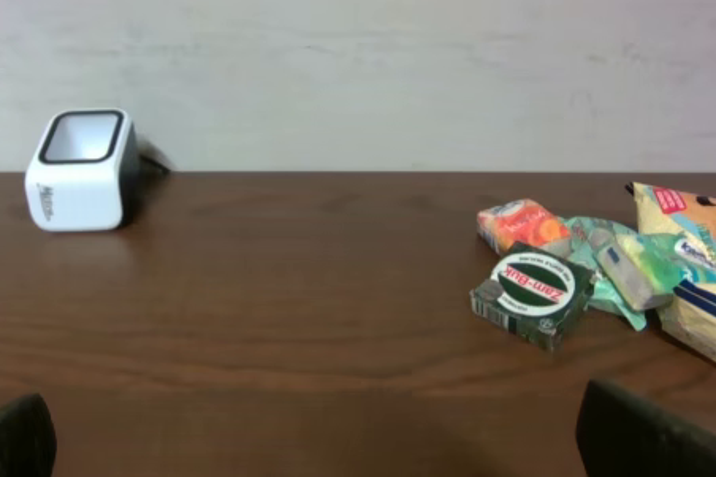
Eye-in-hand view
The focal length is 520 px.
**Question:** how far from the green Zam-Buk box at (x=534, y=293) are the gripper tips right now
I need it in inches. Roughly is fine.
**Answer:** Distance is 12 inches.

**Question:** How far is the teal packet at (x=607, y=301) from the end effector fingertips, in inches? Roughly is fine.
**Answer:** I estimate 14 inches.

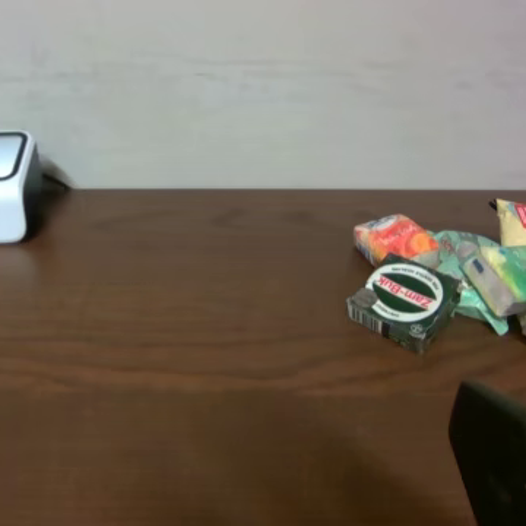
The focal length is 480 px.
**Question:** how far from the green Zam-Buk box at (x=403, y=304) are the gripper tips right now
I need it in inches. Roughly is fine.
**Answer:** Distance is 12 inches.

**Question:** How far is the snack bag at (x=390, y=234) from the end effector fingertips, in inches? Roughly is fine.
**Answer:** I estimate 15 inches.

